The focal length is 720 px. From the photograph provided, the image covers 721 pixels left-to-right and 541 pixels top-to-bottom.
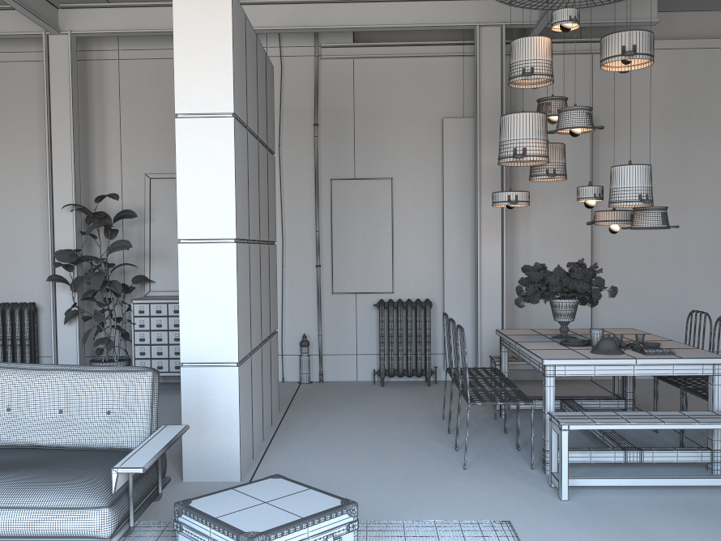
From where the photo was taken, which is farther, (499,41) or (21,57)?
(21,57)

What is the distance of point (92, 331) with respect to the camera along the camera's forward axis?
27.5 feet

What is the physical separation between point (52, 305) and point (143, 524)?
14.3ft

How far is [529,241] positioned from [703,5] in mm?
3468

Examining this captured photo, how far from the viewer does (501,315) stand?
771 cm

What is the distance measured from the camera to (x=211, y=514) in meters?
3.32

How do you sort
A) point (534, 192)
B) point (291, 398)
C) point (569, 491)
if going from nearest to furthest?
point (569, 491)
point (291, 398)
point (534, 192)

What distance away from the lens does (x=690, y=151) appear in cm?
824

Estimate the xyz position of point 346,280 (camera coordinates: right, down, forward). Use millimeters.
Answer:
(-165, 118, 8334)

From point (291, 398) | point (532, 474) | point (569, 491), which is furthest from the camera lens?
point (291, 398)

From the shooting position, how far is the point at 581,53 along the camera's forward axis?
819 centimetres

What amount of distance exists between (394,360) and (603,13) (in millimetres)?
4381

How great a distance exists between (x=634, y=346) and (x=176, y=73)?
3.71m

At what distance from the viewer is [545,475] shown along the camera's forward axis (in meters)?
4.84

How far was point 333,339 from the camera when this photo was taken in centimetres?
836

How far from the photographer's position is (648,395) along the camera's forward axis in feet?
24.3

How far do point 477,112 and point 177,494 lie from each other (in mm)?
4953

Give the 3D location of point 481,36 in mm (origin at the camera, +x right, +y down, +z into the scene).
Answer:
(1275, -2462, 7620)

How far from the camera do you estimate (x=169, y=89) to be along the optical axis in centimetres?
830

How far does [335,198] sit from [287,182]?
59 centimetres

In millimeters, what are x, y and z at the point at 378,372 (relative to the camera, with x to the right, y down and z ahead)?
(206, 1152, 8127)

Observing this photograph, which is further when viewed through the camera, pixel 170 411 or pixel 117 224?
pixel 117 224

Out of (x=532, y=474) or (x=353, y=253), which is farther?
(x=353, y=253)
